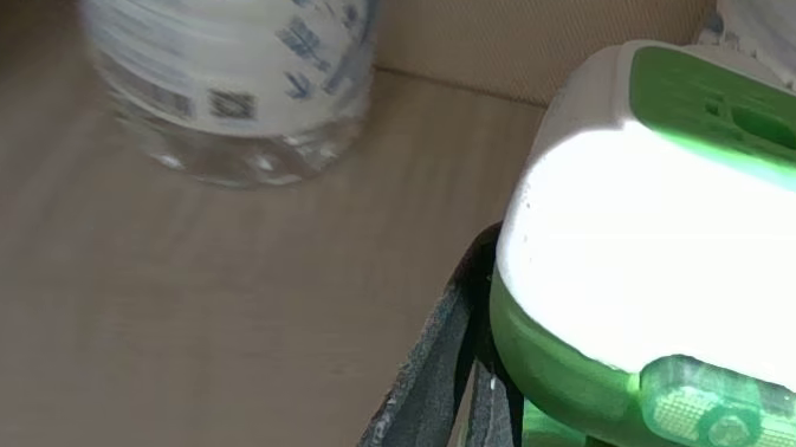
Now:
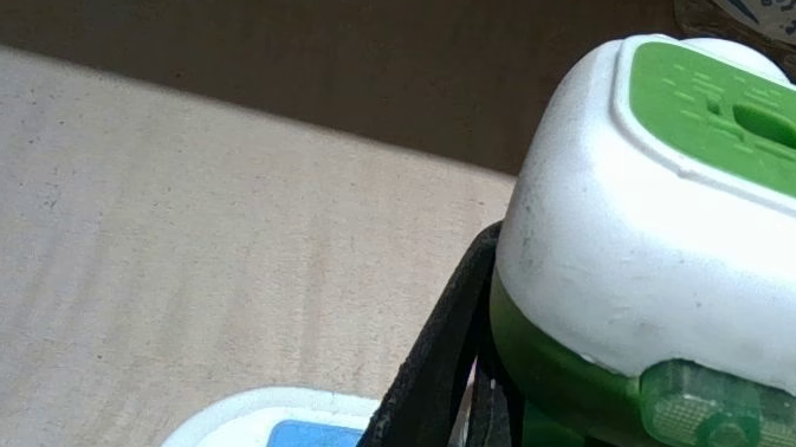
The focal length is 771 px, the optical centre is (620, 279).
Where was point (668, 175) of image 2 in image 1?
moved
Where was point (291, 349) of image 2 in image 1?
out of view
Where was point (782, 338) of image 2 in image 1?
moved
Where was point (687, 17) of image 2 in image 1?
hidden
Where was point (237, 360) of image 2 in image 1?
out of view
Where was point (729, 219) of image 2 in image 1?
moved
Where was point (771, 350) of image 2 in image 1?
moved
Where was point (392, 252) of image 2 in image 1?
out of view
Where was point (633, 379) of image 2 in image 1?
moved
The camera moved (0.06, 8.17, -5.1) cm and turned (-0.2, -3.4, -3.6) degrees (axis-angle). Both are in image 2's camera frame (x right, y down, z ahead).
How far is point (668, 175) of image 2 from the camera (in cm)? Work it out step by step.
Match in image 1: it moved, so can't triangulate
Depth by eye ≈ 7.1 cm
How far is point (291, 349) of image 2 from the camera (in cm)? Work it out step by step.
Match in image 1: out of view, so can't triangulate
Depth by eye ≈ 17.8 cm
